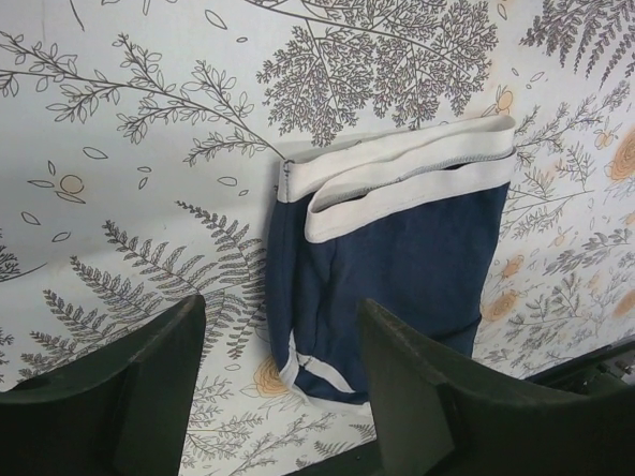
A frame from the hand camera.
1. If the image were cropped to keep only x >= width / 2, would the part of the navy fabric at (422,259) be cut out?
no
2. Where would you grab the navy fabric at (422,259), its right or left side, to pull it out toward the nearest side edge of the image?
right
